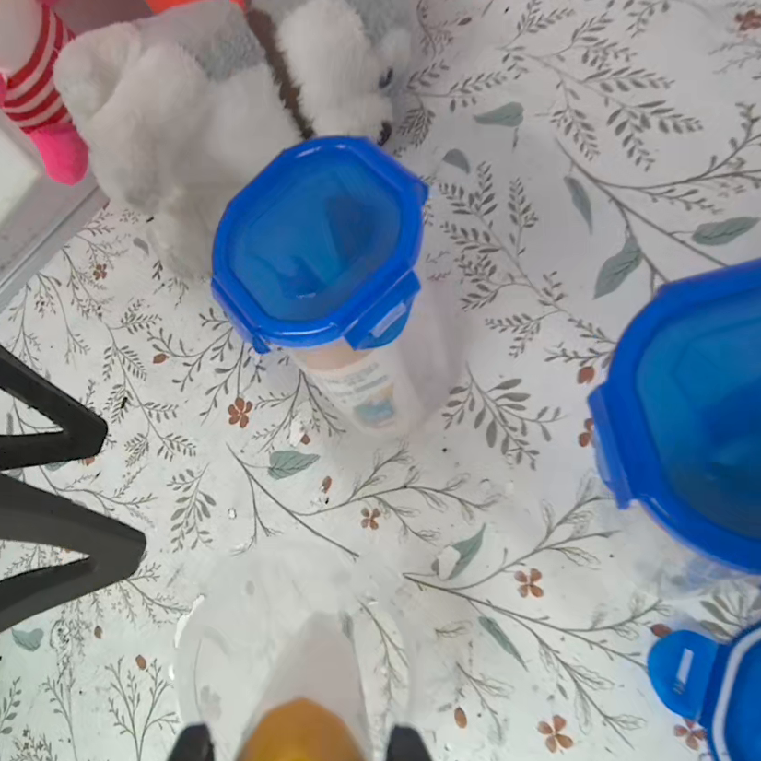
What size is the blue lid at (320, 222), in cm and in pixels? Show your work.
True size ≈ 8.4 cm
Edges: (309, 346), (328, 138)
Size in pixels = √((328 - 309)² + (346 - 138)²) = 209 px
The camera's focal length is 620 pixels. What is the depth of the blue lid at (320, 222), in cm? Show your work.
Depth = focal length · true size / size in pixels = 620 · 8.4 / 209 = 24.9 cm
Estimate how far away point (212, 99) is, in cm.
36.3
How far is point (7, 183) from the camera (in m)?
0.14
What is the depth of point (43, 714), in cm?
38.0
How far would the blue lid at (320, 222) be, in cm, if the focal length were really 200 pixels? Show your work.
Depth = focal length · true size / size in pixels = 200 · 8.4 / 209 = 8.0 cm
